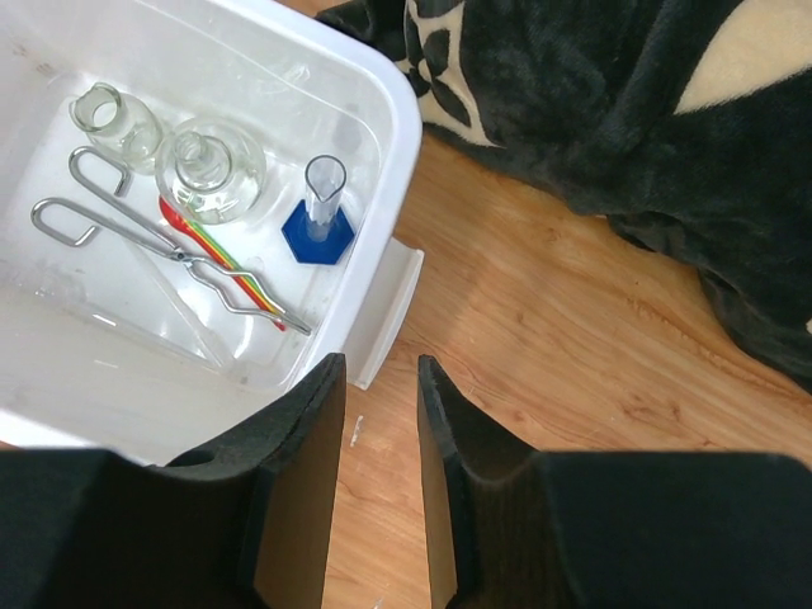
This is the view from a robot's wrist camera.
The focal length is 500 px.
Would a gripper nudging the white bin at (x=182, y=360) straight to the image's vertical midline push it left or right?
Answer:
Right.
Cropping away the half of the image without the metal tweezers at (x=168, y=250), which half would be kept, left or right?
Answer:
Left.
